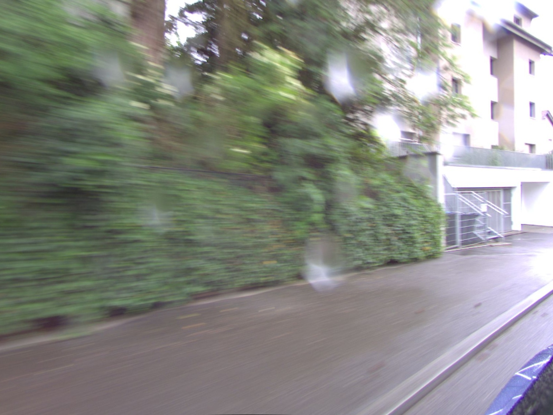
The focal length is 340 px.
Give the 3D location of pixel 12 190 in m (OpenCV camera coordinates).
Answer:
(-2.53, -0.16, 3.11)

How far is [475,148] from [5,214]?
18556 millimetres

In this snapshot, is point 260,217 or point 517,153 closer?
point 260,217

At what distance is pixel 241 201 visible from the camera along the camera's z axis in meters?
5.19

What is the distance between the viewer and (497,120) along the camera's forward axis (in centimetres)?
2365

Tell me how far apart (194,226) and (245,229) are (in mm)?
929

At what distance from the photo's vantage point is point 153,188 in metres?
4.28

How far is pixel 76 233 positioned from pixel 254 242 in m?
2.47

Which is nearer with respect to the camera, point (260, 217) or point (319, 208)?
point (260, 217)

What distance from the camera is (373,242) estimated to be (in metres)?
7.23

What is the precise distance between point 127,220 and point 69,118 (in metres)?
1.17

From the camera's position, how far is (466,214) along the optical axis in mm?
11469

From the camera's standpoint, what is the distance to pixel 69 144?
10.3ft

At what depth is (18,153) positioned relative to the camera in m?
3.31

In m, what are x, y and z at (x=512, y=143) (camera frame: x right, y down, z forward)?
(15.31, -4.00, 23.50)

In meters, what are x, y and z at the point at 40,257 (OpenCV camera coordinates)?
(-2.31, 0.47, 3.20)

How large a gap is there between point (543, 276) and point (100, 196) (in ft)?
26.5

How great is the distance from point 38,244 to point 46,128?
1.22 m

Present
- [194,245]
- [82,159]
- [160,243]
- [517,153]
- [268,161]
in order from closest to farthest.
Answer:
1. [82,159]
2. [160,243]
3. [194,245]
4. [268,161]
5. [517,153]

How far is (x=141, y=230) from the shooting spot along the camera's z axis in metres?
3.87

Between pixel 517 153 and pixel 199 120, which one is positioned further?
pixel 517 153

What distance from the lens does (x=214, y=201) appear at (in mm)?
4822

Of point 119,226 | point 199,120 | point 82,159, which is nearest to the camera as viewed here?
point 82,159
